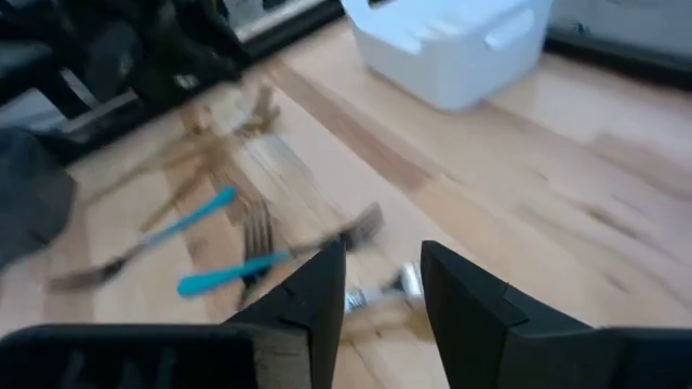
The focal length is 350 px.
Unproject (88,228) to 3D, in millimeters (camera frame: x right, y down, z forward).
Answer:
(-279, 34, 368)

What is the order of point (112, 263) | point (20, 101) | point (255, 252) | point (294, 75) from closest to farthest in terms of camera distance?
point (255, 252), point (112, 263), point (294, 75), point (20, 101)

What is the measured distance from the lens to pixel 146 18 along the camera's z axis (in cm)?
27.9

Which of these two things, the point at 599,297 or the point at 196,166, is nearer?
the point at 599,297

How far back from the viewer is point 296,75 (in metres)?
0.479

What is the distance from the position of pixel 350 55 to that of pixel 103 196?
35.2 centimetres

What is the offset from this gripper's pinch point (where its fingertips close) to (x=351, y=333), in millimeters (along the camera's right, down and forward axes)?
(-10, 68, 111)

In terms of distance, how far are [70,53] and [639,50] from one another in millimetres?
983

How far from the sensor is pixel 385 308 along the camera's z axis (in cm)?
22.5

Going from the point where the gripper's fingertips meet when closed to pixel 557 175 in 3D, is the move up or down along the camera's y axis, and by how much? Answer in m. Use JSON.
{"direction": "up", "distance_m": 0.034}

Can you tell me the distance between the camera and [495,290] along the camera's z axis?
0.237 ft

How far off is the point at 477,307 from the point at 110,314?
0.314 metres

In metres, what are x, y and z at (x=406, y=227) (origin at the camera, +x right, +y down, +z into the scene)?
(0.041, 0.023, 0.263)

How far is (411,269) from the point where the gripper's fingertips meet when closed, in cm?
11.9

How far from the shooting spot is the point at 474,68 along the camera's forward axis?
30.5 centimetres

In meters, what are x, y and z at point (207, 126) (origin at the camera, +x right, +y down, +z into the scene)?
(-0.184, -0.088, 0.446)

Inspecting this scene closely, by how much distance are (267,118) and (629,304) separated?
371 mm

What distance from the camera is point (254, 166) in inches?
14.34

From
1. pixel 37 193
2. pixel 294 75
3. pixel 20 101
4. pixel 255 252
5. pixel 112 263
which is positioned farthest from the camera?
pixel 20 101

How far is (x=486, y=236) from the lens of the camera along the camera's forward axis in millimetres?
241

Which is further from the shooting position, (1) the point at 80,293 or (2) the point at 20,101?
(2) the point at 20,101

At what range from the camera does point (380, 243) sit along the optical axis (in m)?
0.259

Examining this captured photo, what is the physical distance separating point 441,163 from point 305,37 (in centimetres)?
37.4

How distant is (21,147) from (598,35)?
0.604 metres

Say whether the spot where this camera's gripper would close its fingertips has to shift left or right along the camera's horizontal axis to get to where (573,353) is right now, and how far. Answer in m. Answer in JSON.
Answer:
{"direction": "right", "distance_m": 0.018}

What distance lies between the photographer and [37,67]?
0.709 metres
